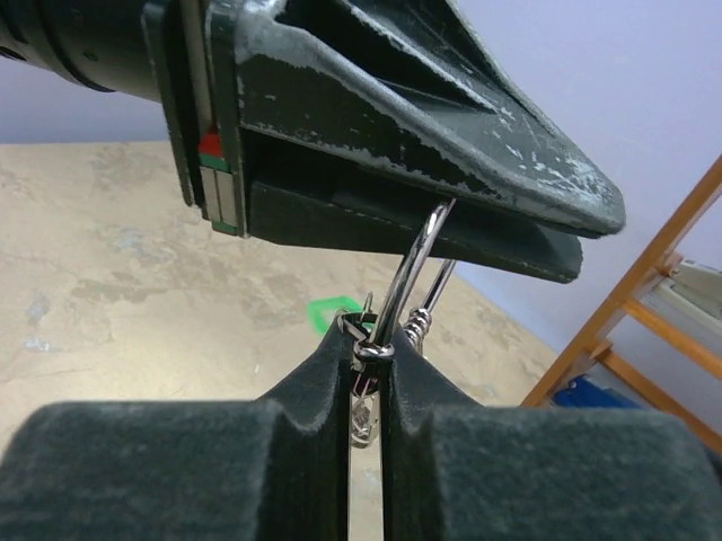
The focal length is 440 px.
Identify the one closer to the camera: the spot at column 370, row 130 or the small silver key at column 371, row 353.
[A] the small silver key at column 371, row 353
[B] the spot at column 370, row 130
B
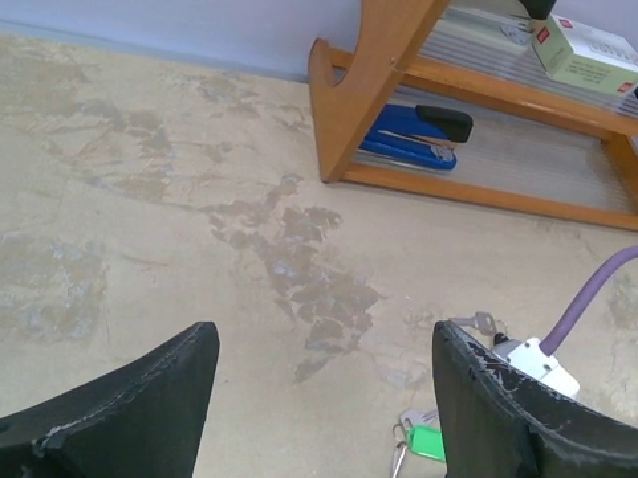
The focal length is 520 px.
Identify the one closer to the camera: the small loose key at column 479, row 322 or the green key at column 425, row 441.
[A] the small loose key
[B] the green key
B
